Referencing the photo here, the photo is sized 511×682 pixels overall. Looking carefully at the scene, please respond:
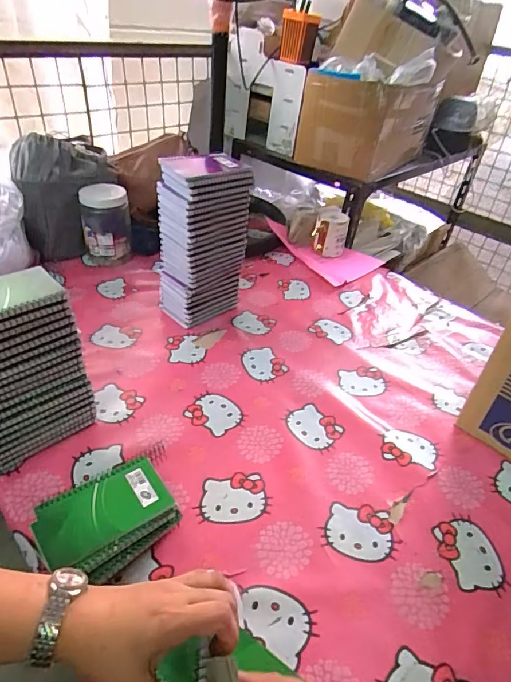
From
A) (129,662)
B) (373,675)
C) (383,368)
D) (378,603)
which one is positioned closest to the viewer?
(129,662)

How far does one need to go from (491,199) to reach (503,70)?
0.418m

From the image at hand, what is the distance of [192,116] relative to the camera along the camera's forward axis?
4.011ft

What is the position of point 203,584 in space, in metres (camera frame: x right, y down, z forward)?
(-0.043, 0.201, 0.356)

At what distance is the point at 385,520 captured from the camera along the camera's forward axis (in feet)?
1.764

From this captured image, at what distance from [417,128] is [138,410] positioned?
1.032 m

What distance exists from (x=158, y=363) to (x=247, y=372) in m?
0.153

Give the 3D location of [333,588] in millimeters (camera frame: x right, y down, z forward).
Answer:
(85, 269, 470)

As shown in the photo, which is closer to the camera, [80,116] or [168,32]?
[80,116]

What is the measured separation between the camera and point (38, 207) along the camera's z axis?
0.887 m

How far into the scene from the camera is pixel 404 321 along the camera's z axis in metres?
0.889

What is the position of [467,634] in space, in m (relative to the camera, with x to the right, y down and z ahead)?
(0.219, 0.303, 0.446)

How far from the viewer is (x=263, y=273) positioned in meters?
0.999

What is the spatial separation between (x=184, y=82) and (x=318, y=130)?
408mm

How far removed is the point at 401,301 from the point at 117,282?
620mm

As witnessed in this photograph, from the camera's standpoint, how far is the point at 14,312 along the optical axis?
461 millimetres

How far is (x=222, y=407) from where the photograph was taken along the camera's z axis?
2.181 feet

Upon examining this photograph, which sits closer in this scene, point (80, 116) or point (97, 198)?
point (97, 198)

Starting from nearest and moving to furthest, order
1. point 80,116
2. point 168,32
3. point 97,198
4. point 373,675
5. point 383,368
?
point 373,675 → point 383,368 → point 97,198 → point 80,116 → point 168,32

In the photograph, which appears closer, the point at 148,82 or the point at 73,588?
the point at 73,588

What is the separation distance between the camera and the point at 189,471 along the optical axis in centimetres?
57.1

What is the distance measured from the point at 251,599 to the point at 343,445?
0.248 meters

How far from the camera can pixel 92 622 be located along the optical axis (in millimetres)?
318
